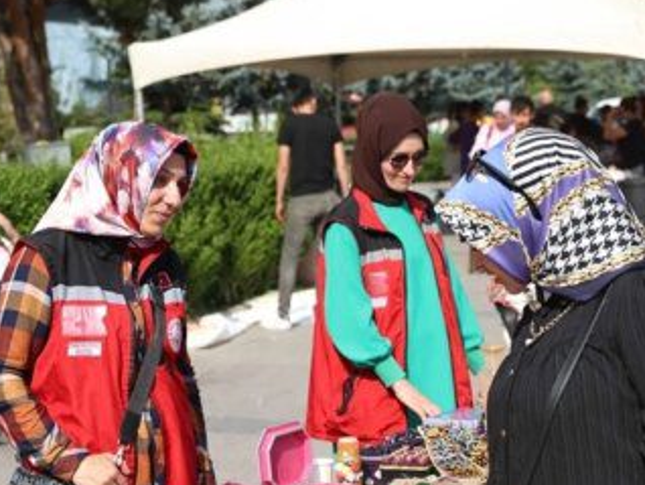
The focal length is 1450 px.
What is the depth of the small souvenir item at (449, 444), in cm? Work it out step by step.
Edges: (457, 410), (457, 478)
True size ~ 20.0 cm
Size in the image = 478 - 410 = 68 px
Distance from the camera = focal length * true size / size in the image = 1450 * 20.0 / 68 = 426.5 cm
